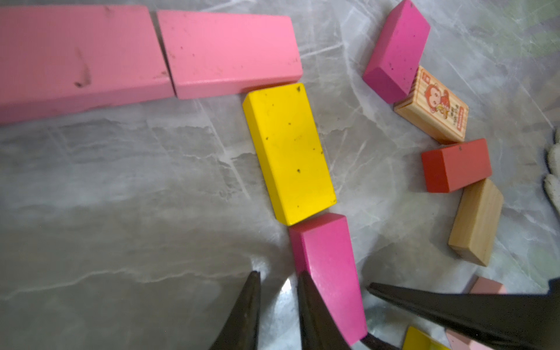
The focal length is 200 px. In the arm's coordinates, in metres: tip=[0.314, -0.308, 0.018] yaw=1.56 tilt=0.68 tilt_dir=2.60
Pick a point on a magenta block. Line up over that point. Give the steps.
Magenta block: pixel (327, 272)
Spot straight below the gripper: (273, 278)
Error right in the image ≈ 0.022 m
Error up in the image ≈ 0.004 m
Image right, in the arm's axes = (cos(yaw), sin(yaw)) = (cos(1.56), sin(1.56)) = (0.011, 1.000)
Image up, in the arm's axes = (-sin(yaw), cos(yaw)) = (-1.000, 0.011)
Move = error right × image right + error up × image up = 0.022 × (0.011, 1.000) + 0.004 × (-1.000, 0.011) = (-0.004, 0.022) m
New position = tip + move = (0.314, -0.308) + (-0.004, 0.022) = (0.310, -0.286) m
Distance to move = √((-0.004)² + 0.022²) = 0.022 m
Lined up before moving (within 0.02 m)? 0.022 ≥ 0.02, so no
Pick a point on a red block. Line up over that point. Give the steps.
Red block: pixel (457, 165)
Spot straight below the gripper: (273, 278)
Error right in the image ≈ 0.136 m
Error up in the image ≈ 0.059 m
Image right, in the arm's axes = (cos(yaw), sin(yaw)) = (cos(1.56), sin(1.56)) = (0.011, 1.000)
Image up, in the arm's axes = (-sin(yaw), cos(yaw)) = (-1.000, 0.011)
Move = error right × image right + error up × image up = 0.136 × (0.011, 1.000) + 0.059 × (-1.000, 0.011) = (-0.058, 0.137) m
New position = tip + move = (0.314, -0.308) + (-0.058, 0.137) = (0.256, -0.171) m
Distance to move = √((-0.058)² + 0.137²) = 0.149 m
Lined up before moving (within 0.02 m)? 0.149 ≥ 0.02, so no
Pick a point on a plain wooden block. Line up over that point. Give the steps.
Plain wooden block: pixel (476, 222)
Spot straight below the gripper: (273, 278)
Error right in the image ≈ 0.159 m
Error up in the image ≈ 0.020 m
Image right, in the arm's axes = (cos(yaw), sin(yaw)) = (cos(1.56), sin(1.56)) = (0.011, 1.000)
Image up, in the arm's axes = (-sin(yaw), cos(yaw)) = (-1.000, 0.011)
Move = error right × image right + error up × image up = 0.159 × (0.011, 1.000) + 0.020 × (-1.000, 0.011) = (-0.018, 0.159) m
New position = tip + move = (0.314, -0.308) + (-0.018, 0.159) = (0.296, -0.149) m
Distance to move = √((-0.018)² + 0.159²) = 0.160 m
Lined up before moving (within 0.02 m)? 0.160 ≥ 0.02, so no
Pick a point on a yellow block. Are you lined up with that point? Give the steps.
Yellow block: pixel (289, 152)
Spot straight below the gripper: (273, 278)
Error right in the image ≈ 0.002 m
Error up in the image ≈ 0.059 m
Image right, in the arm's axes = (cos(yaw), sin(yaw)) = (cos(1.56), sin(1.56)) = (0.011, 1.000)
Image up, in the arm's axes = (-sin(yaw), cos(yaw)) = (-1.000, 0.011)
Move = error right × image right + error up × image up = 0.002 × (0.011, 1.000) + 0.059 × (-1.000, 0.011) = (-0.059, 0.003) m
New position = tip + move = (0.314, -0.308) + (-0.059, 0.003) = (0.255, -0.305) m
Distance to move = √((-0.059)² + 0.003²) = 0.059 m
Lined up (within 0.02 m)? 0.059 ≥ 0.02, so no
